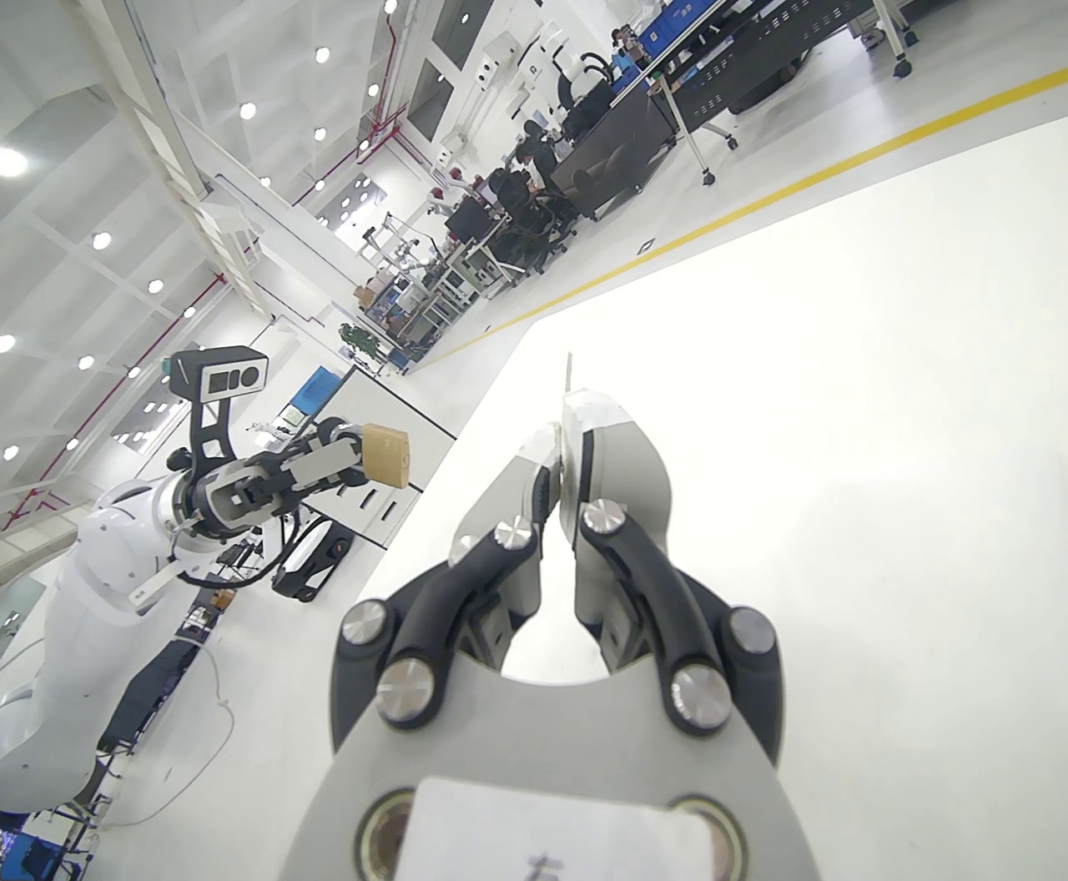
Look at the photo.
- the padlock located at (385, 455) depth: 28.7 centimeters
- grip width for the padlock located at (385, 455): 3.6 centimeters
